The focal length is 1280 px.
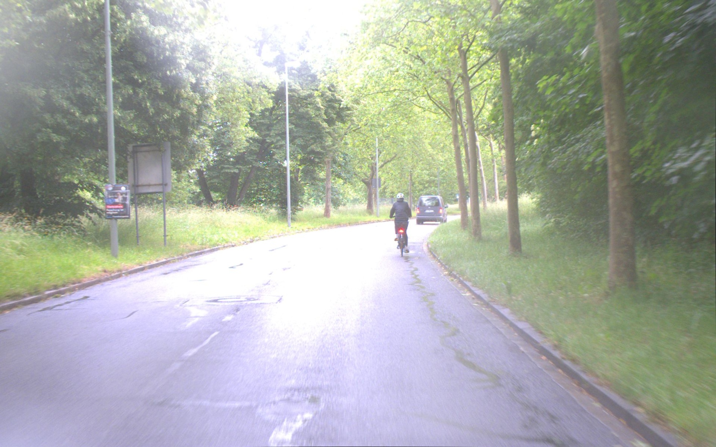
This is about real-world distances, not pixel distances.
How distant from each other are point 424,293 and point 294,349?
331 inches

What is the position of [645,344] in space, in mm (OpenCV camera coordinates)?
(2610, 1120, 11505)

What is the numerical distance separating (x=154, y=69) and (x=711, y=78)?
25.7 metres

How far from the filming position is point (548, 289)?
61.3 ft

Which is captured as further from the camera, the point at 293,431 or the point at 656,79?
the point at 656,79

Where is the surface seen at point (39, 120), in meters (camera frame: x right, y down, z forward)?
(-8.85, -2.76, 35.82)

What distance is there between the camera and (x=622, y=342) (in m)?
11.7

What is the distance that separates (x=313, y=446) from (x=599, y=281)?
1183 centimetres

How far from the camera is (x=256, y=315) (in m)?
17.5

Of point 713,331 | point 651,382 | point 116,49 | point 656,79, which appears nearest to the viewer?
point 651,382

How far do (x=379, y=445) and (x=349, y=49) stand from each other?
109ft

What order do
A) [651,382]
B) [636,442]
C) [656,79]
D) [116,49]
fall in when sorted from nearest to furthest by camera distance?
[636,442], [651,382], [656,79], [116,49]

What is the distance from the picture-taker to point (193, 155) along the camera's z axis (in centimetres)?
3961

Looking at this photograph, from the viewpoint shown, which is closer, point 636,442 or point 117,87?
point 636,442

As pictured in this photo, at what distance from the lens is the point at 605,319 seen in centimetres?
1350

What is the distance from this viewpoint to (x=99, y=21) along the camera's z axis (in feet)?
117

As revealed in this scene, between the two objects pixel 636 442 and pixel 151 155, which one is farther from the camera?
pixel 151 155

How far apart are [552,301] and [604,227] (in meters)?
13.8

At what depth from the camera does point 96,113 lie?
4242 centimetres

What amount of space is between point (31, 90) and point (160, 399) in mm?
26464

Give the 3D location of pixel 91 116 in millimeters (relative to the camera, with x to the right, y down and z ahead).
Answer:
(-7431, -2871, 35960)

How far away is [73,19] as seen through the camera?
3532 cm

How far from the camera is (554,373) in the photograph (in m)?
11.7
